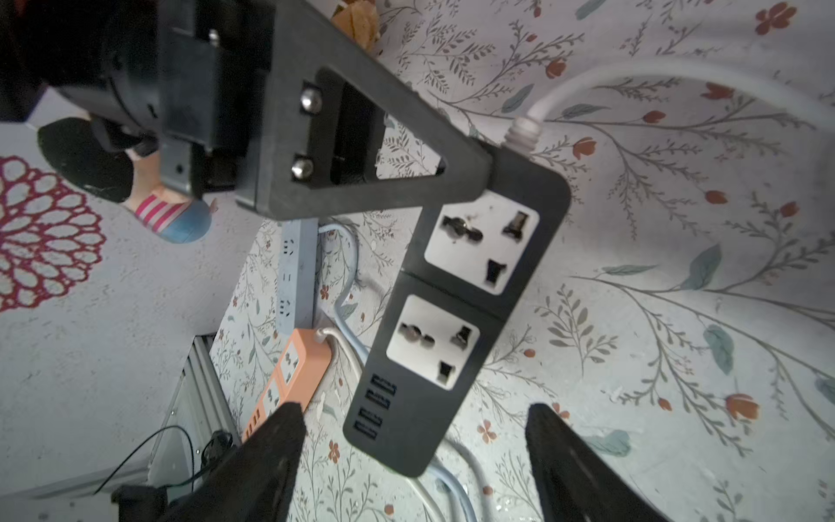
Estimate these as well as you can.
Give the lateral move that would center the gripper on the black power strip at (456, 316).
Right: 17 millimetres
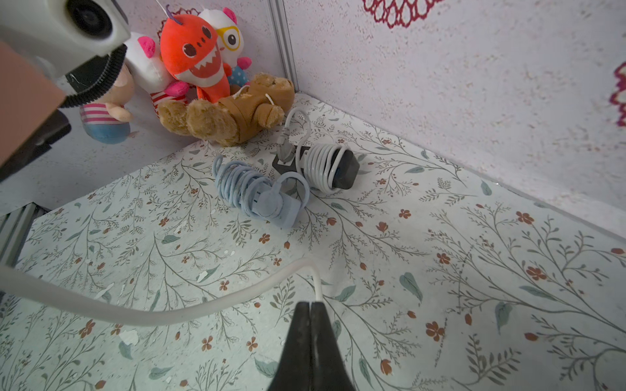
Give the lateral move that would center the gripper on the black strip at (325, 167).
Right: 20 millimetres
